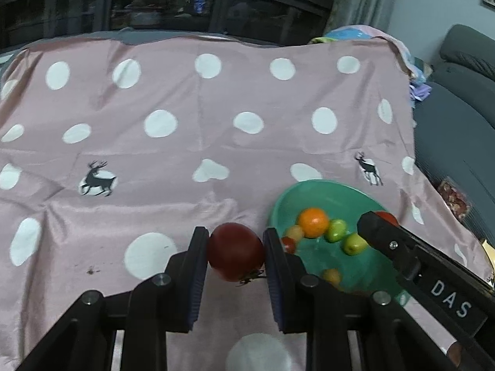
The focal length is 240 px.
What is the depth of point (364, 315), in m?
0.062
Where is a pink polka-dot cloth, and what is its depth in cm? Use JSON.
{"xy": [175, 161], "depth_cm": 42.7}
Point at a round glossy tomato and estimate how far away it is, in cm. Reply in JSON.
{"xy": [236, 250], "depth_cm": 10.6}
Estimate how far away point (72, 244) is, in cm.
25.6
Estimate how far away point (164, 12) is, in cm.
97.1
